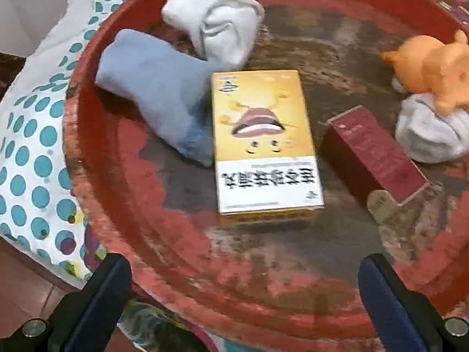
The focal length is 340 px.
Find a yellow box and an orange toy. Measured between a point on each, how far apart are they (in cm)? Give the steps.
Yellow box: pixel (266, 159), depth: about 17.1 cm
Orange toy: pixel (425, 65), depth: about 19.6 cm
Difference in the image plane: about 12.6 cm
Depth difference = 19.6 - 17.1 = 2.5 cm
Distance = sqrt(difference in the image plane^2 + depth difference^2) = sqrt(12.6^2 + 2.5^2) = 12.8 cm
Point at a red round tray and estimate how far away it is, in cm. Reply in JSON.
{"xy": [278, 288], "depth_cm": 17.0}
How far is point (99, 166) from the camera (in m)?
0.18
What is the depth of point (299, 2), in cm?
29.4
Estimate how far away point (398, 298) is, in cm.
8.2
